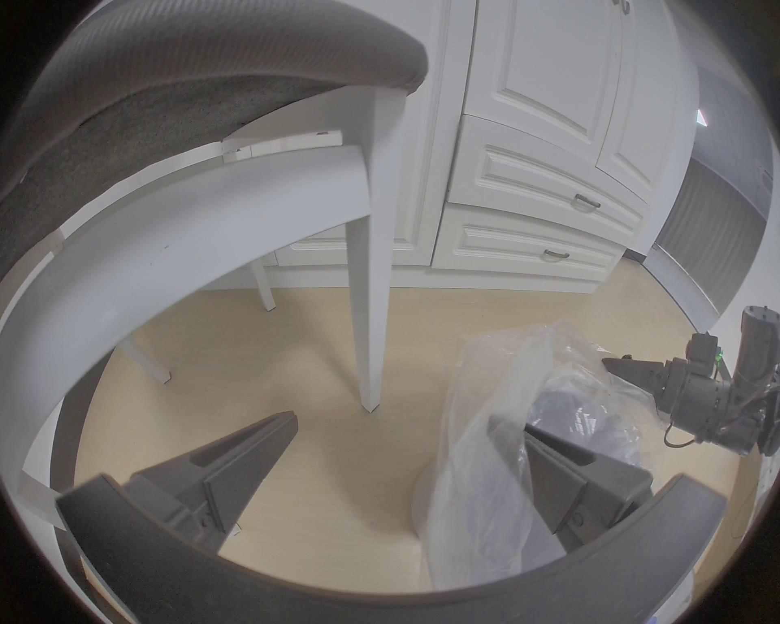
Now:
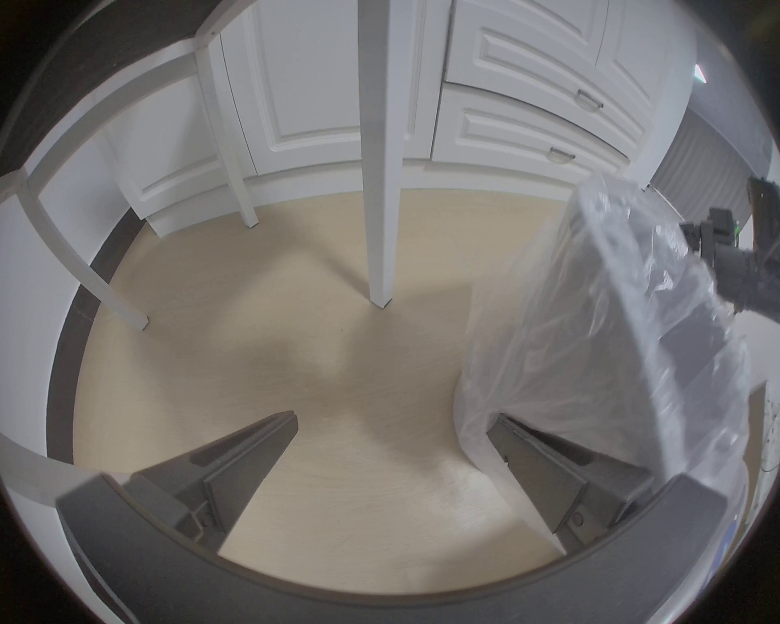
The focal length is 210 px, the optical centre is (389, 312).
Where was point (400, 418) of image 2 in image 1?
[372, 503]
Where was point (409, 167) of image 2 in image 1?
[412, 271]
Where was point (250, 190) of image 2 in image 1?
[268, 274]
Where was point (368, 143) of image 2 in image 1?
[358, 336]
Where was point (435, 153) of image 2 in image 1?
[434, 262]
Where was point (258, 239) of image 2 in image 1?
[274, 325]
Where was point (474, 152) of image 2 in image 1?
[470, 259]
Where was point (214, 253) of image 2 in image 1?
[234, 329]
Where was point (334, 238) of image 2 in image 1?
[338, 338]
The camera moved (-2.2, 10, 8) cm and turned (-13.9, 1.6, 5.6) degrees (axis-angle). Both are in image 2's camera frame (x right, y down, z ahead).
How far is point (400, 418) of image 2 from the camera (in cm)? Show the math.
Same point in image 1: (372, 503)
Lens distortion: too large to triangulate
Depth by eye ≈ 24.2 cm
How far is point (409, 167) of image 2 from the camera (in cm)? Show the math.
Same point in image 1: (412, 271)
Lens distortion: too large to triangulate
Depth by eye ≈ 44.5 cm
